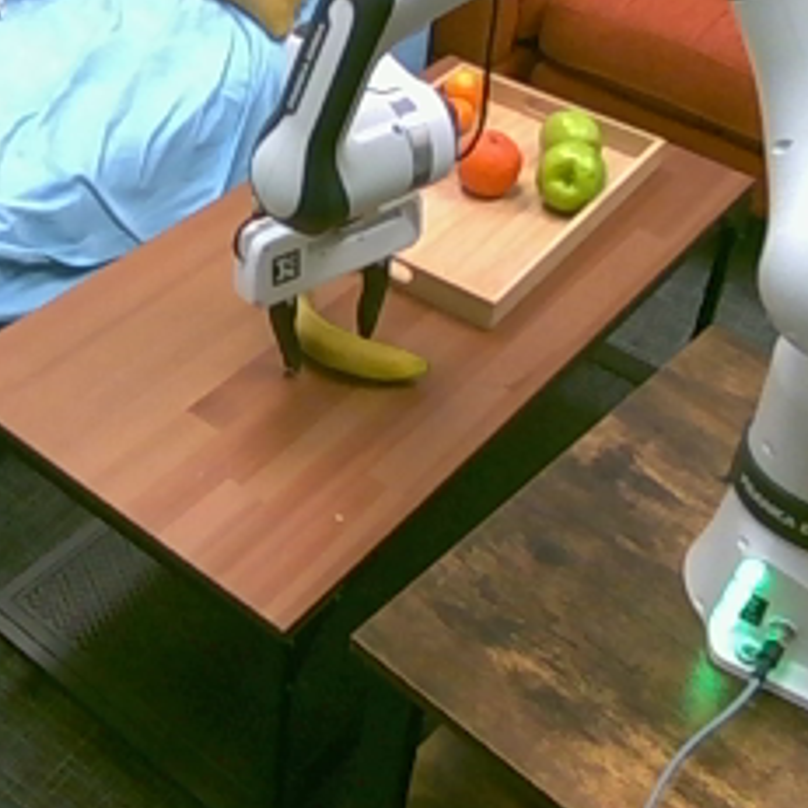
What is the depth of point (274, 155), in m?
1.106
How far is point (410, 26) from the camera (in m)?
1.004
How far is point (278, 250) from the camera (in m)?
1.249
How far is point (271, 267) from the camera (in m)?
1.253
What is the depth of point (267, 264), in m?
1.249
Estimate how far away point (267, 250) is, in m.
1.242
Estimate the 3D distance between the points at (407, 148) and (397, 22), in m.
0.150
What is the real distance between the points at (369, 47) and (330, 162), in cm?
10.5
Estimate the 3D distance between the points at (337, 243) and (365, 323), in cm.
12.6
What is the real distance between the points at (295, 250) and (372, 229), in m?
0.087
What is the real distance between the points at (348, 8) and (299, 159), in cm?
13.2
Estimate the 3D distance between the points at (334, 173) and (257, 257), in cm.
18.9
